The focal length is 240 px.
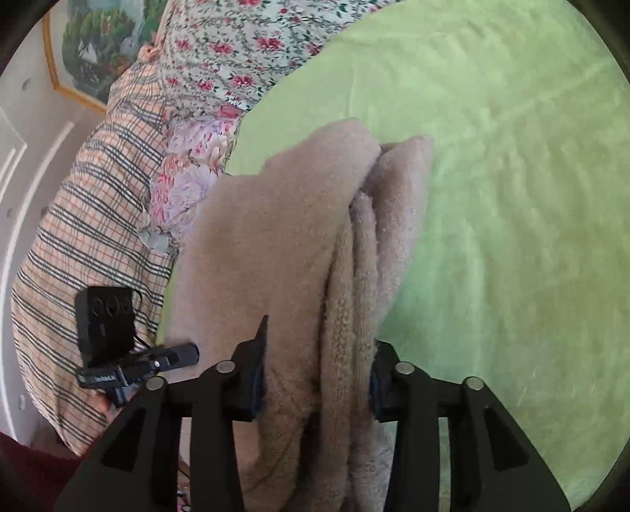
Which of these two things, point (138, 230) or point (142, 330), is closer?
point (142, 330)

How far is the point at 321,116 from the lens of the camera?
0.904 ft

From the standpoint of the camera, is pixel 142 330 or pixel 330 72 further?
pixel 142 330

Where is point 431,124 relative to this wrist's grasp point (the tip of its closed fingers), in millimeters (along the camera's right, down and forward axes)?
(92, -144, 25)

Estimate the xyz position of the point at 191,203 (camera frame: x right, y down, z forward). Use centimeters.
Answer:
(-30.8, -14.6, 55.4)

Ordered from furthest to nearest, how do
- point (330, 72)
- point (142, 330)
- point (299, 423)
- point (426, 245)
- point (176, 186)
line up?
point (176, 186), point (142, 330), point (330, 72), point (426, 245), point (299, 423)

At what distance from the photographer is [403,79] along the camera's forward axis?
183mm

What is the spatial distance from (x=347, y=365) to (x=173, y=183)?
65.3cm

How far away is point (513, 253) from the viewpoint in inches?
3.45

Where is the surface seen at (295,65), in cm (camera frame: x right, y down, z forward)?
(-3.5, -37.9, 36.1)

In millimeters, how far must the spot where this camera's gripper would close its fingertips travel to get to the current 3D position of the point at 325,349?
46

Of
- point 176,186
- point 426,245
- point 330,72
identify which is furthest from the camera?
point 176,186

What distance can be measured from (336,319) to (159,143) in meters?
0.769

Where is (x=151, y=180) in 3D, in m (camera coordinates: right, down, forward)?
(-0.485, -0.239, 0.588)

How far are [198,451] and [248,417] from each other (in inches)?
0.94

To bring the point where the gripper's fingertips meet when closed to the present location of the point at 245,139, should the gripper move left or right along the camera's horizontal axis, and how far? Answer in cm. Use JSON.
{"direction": "left", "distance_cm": 15.1}

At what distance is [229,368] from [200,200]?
22.92 inches

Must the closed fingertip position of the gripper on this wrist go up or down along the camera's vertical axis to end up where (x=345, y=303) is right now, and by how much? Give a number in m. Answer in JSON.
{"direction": "up", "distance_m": 0.020}

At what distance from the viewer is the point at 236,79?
1.370ft

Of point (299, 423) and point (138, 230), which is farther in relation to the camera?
point (138, 230)

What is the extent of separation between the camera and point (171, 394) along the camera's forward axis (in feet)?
0.211

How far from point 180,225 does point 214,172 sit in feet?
0.538

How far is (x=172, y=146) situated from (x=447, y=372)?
2.453ft

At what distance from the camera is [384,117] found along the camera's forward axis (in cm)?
19.4

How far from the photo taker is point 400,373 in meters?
0.072

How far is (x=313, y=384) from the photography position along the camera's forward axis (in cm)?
8.1

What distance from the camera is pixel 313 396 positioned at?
7.9 centimetres
